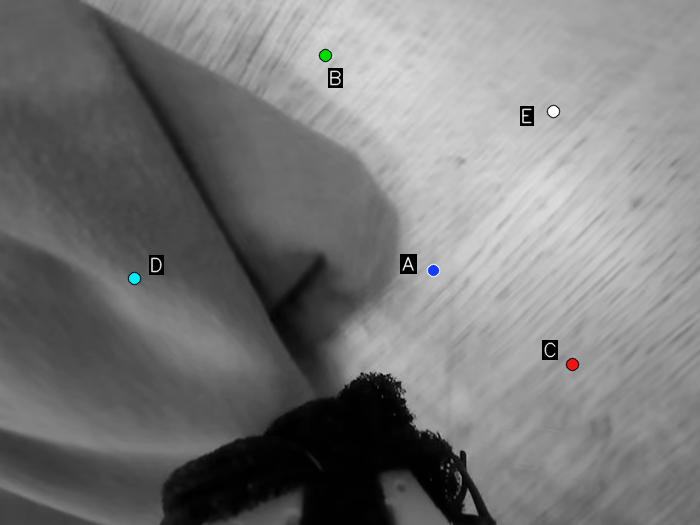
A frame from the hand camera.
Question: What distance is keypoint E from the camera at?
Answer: About 4.7 inches.

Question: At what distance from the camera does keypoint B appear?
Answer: About 4.7 inches.

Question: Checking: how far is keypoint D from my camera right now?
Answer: About 3.9 inches.

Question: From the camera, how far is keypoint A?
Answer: About 5.1 inches.

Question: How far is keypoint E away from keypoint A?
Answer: About 2.3 inches.

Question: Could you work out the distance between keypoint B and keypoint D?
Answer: About 3.5 inches.

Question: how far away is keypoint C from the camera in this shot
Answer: About 5.2 inches.

